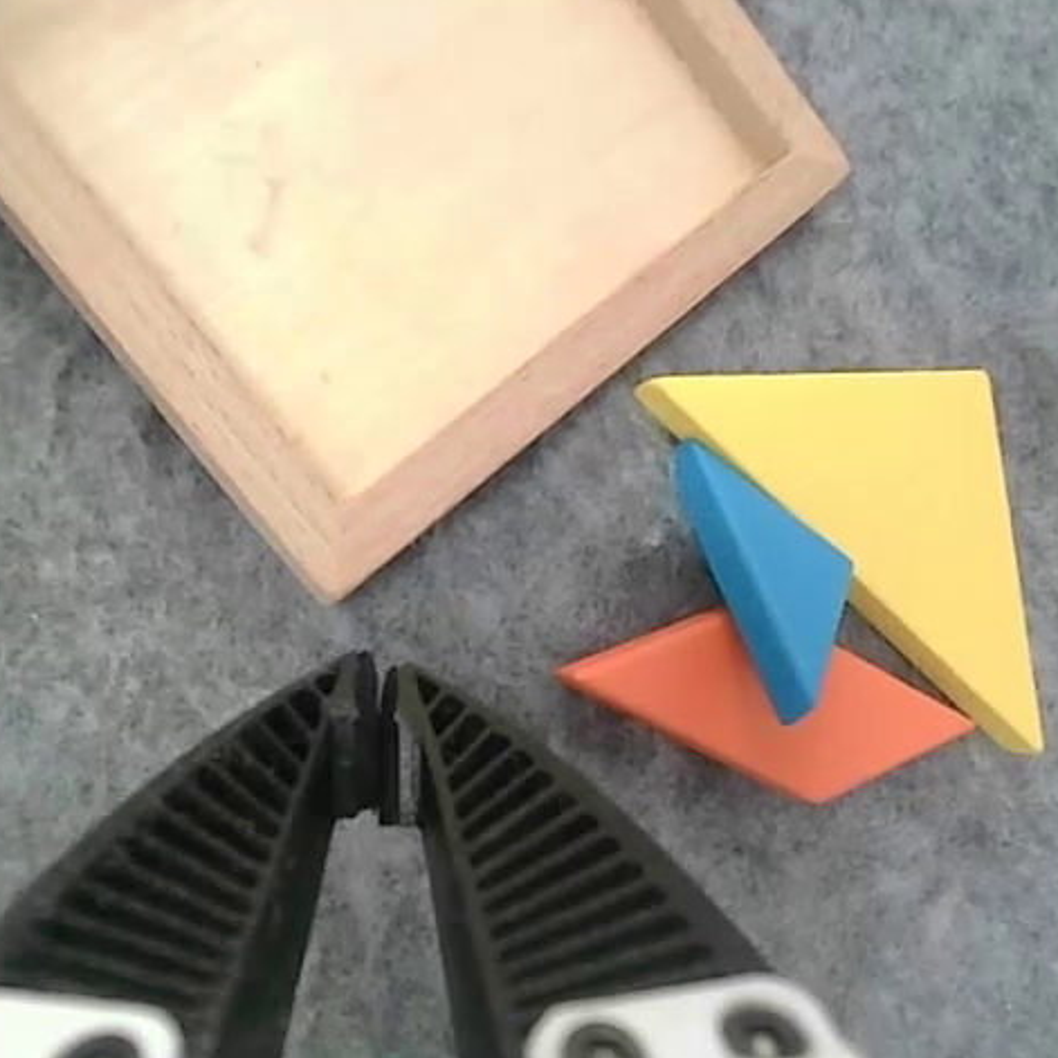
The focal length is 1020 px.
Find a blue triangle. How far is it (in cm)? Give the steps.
Pixel: (762, 576)
Opposite edges: (720, 590), (827, 539)
Span in pixels = √((827 − 720)² + (590 − 539)²) = 119 px
Real span ≈ 2.0 cm
Depth = focal length × real span / span in pixels = 1020 × 2.0 / 119 = 17.1 cm
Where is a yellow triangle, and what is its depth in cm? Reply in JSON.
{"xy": [895, 517], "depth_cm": 17.4}
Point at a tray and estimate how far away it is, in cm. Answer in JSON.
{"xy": [369, 214], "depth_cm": 16.1}
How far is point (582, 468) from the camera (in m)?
0.17
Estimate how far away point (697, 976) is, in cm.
7.9
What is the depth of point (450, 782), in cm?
10.8
